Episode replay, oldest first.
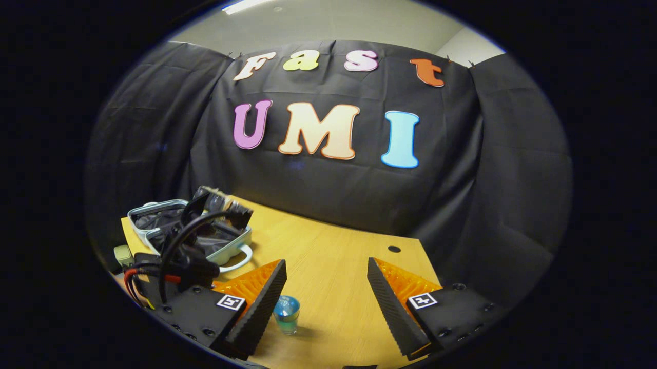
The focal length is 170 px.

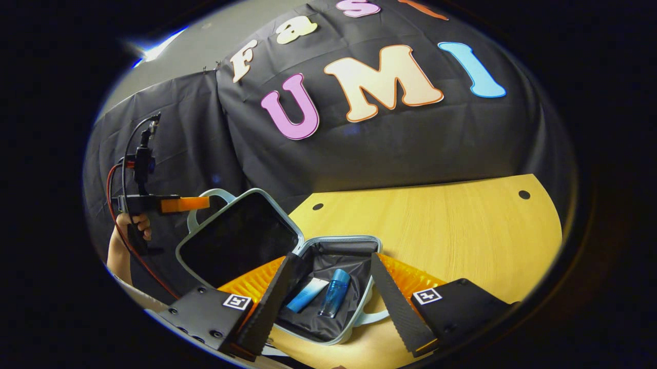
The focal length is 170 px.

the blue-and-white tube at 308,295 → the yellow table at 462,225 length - 0.463 meters.
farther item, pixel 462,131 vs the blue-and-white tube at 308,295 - Pixel 462,131.
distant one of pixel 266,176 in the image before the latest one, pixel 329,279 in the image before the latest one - Pixel 266,176 in the image before the latest one.
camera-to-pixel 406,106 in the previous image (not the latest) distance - 0.675 meters.
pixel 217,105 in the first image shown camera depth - 0.862 meters.
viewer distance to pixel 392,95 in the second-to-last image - 0.681 meters.
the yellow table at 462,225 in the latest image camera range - 0.350 meters.
